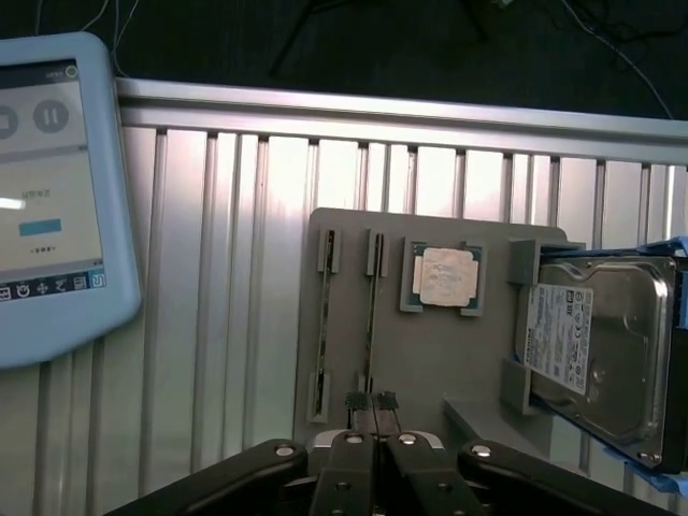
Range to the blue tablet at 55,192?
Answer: 29.4 cm
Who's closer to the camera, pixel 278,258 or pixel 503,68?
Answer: pixel 278,258
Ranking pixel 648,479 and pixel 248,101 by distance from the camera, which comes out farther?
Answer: pixel 248,101
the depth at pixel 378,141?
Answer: 34.0 cm
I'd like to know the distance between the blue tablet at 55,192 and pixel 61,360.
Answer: 12.9 cm
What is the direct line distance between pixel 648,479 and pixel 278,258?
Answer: 25.9 cm
